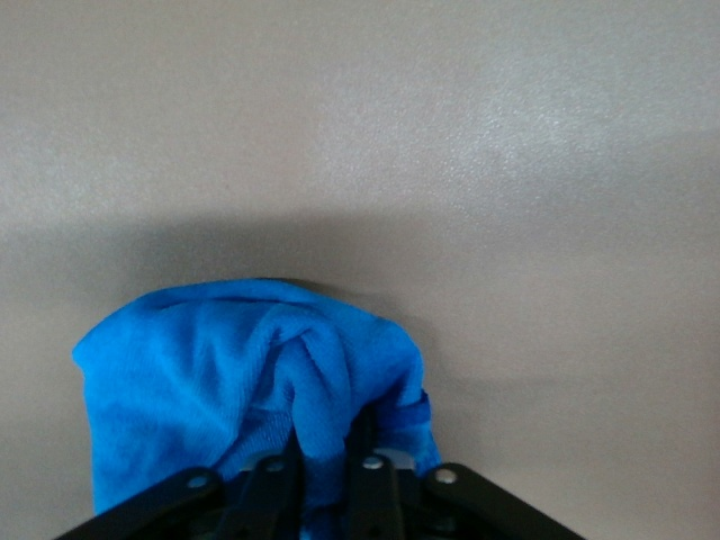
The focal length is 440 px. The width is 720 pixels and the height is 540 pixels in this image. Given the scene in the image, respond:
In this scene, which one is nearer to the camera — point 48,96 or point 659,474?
point 48,96

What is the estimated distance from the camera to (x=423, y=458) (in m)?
0.14

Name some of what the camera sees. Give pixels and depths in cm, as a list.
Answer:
- blue fabric [281, 384]: 12.6 cm

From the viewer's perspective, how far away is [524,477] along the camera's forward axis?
16.1 centimetres

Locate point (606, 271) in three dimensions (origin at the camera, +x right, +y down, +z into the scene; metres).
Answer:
(0.083, 0.000, 0.146)

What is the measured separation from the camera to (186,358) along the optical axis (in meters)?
0.13

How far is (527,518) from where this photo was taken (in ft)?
0.31

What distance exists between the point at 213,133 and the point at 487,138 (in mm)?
89

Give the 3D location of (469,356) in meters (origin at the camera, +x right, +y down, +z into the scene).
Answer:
(0.037, 0.030, 0.153)

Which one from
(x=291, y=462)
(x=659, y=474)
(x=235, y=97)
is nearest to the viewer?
(x=291, y=462)

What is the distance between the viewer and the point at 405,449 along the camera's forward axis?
0.441ft

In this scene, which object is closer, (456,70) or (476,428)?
(456,70)

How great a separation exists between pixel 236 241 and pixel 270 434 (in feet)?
0.21

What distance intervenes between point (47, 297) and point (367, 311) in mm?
112

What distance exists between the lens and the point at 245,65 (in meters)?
0.14

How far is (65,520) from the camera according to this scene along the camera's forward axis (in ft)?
0.55

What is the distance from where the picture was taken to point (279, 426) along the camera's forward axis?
0.417 feet

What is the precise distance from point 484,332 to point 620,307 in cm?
4.7
